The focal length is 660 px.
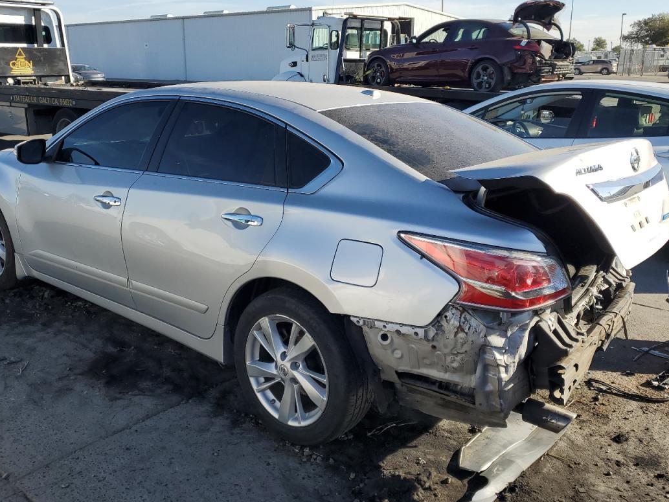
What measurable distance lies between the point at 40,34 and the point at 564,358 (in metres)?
14.2

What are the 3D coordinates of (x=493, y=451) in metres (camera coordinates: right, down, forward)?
(0.73, 0.93, 3.06)

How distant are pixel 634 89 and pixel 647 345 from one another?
9.31 ft

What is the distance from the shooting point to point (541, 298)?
8.60 ft

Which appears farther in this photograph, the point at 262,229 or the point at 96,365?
the point at 96,365

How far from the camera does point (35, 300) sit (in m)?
4.97

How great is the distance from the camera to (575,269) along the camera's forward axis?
3.16 m

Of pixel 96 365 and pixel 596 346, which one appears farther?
pixel 96 365

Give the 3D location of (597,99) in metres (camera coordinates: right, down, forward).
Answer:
(2.54, -1.46, 6.33)

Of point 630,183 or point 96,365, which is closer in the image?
point 630,183

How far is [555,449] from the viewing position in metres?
3.24

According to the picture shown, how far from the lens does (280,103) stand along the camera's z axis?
340cm

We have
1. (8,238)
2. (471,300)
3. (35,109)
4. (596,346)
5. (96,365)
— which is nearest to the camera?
(471,300)

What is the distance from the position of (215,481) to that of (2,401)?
1.44 metres

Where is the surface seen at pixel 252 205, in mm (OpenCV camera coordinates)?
(-403, -226, 3198)

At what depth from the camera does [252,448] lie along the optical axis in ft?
10.5

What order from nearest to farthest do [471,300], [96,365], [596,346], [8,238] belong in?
1. [471,300]
2. [596,346]
3. [96,365]
4. [8,238]

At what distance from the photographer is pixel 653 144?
238 inches

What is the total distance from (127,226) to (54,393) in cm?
102

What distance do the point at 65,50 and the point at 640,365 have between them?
44.9ft

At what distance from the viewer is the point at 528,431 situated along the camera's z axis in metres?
3.22

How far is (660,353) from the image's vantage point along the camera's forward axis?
4325 millimetres

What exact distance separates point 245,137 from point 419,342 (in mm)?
1503
